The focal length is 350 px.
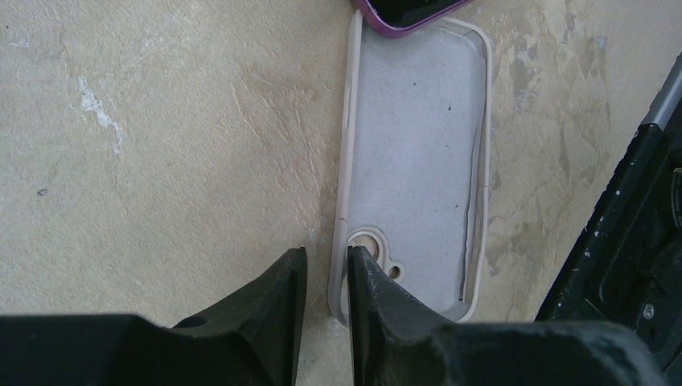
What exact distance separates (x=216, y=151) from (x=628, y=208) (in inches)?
9.71

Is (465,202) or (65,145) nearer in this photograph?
(65,145)

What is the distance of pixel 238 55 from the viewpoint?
0.476 feet

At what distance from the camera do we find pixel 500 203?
191 millimetres

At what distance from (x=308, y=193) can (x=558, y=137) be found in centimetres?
15.8

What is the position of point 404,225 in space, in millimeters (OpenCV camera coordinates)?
(28, 14, 170)

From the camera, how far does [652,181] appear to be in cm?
21.9

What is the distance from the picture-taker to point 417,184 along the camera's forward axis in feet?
0.57

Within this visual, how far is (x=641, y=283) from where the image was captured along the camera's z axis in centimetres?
21.0

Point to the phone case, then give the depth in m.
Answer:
(419, 161), 0.173 m

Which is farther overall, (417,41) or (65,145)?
(417,41)

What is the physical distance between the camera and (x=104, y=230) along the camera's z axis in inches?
5.02

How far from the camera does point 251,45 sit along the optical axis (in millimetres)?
147

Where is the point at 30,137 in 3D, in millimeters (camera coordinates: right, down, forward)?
(-111, -21, 121)

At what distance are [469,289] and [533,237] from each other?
5.3 centimetres

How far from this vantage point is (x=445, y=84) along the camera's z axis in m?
0.18

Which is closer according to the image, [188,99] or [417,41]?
[188,99]

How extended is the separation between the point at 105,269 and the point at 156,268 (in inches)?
0.67
